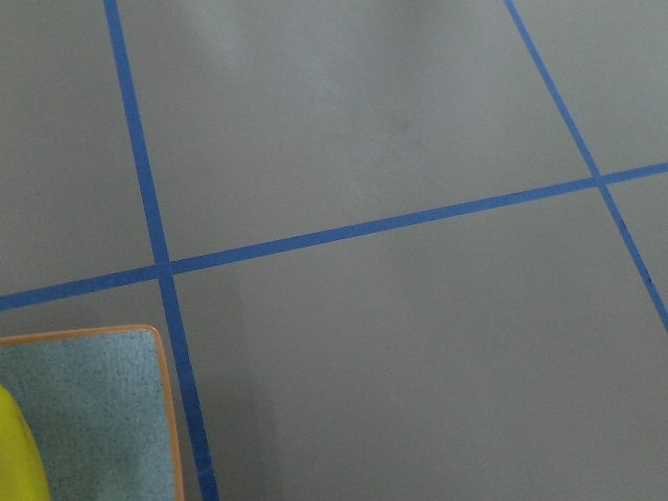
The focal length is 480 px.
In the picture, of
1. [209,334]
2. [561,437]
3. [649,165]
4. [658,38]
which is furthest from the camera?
[658,38]

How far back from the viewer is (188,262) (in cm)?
35.2

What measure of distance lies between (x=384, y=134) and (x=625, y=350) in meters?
0.278

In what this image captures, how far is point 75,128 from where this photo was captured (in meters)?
0.366

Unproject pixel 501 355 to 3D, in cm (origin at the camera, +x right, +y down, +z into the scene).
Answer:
(13.3, 8.2, 38.4)

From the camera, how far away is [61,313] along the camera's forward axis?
12.69 inches

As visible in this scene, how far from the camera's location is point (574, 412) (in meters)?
0.382

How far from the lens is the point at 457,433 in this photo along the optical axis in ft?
1.170

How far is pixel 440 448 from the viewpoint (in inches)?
13.80

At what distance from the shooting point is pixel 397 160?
422mm

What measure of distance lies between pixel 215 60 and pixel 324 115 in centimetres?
10.3

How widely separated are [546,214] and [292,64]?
10.43 inches

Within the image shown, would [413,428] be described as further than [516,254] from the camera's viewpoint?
No

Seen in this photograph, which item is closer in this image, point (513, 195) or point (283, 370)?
point (283, 370)

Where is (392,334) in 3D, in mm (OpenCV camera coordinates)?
(45, 63, 370)

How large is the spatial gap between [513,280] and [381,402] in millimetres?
155

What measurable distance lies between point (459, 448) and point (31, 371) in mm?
282

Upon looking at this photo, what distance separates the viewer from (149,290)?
34.0cm

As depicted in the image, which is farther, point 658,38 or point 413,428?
point 658,38

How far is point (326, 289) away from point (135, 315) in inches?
5.37

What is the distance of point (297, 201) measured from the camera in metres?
0.388

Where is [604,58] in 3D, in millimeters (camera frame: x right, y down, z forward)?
(295, -211, 525)

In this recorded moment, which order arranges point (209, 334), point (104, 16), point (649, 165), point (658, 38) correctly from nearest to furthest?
point (209, 334) < point (104, 16) < point (649, 165) < point (658, 38)
